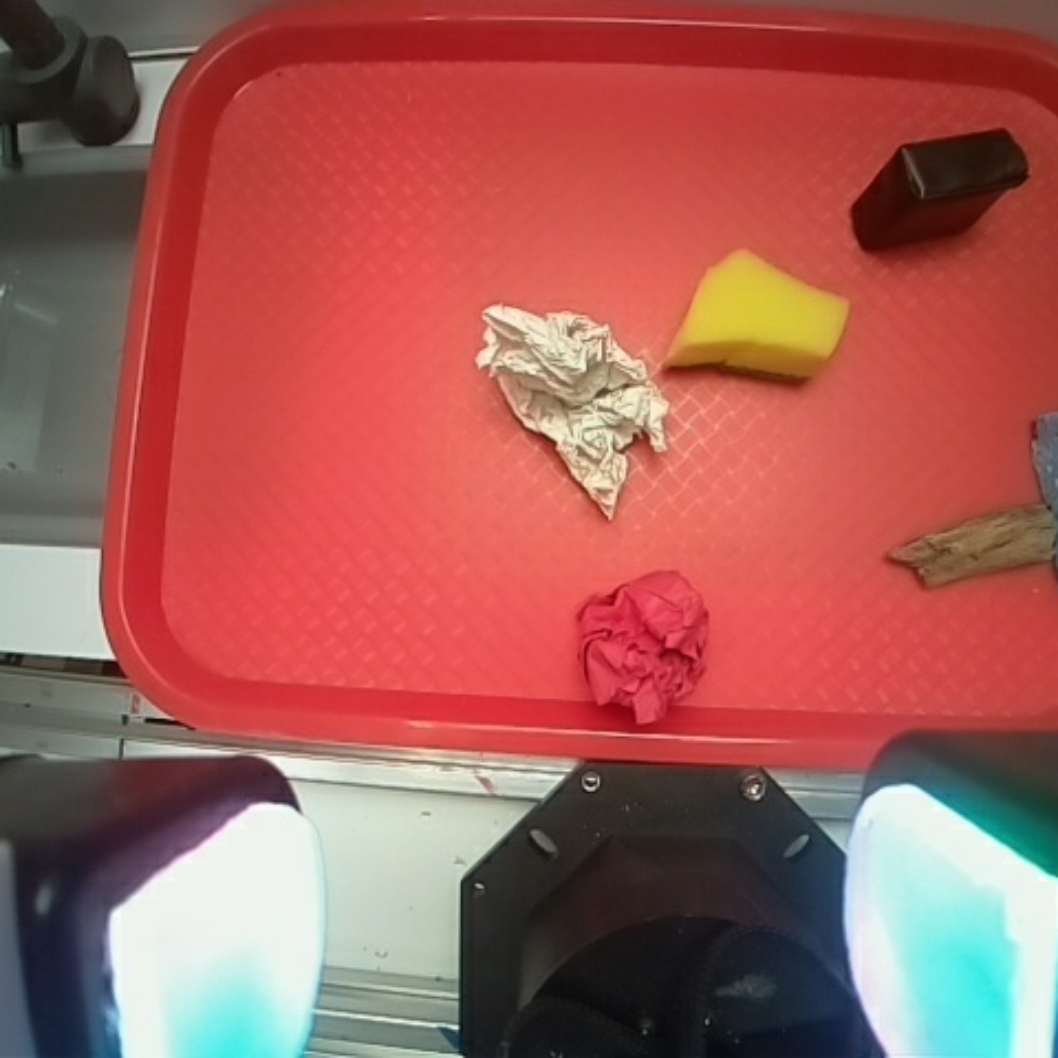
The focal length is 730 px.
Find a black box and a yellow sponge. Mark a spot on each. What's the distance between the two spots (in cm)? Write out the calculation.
Black box: pixel (937, 190), depth ≈ 25.1 cm
Yellow sponge: pixel (763, 318), depth ≈ 26.1 cm
Gap across the image ≈ 7.7 cm
Depth gap = 26.1 - 25.1 = 1.0 cm
Total distance = √(gap across the image² + depth gap²) = √(7.7² + 1.0²) = 7.8 cm
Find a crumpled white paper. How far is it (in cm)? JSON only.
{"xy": [574, 393], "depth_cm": 26.7}
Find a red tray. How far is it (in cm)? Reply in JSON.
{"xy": [203, 642], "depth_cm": 28.3}
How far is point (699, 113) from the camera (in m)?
0.30
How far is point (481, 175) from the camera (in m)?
0.30
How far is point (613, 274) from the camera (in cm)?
29.0
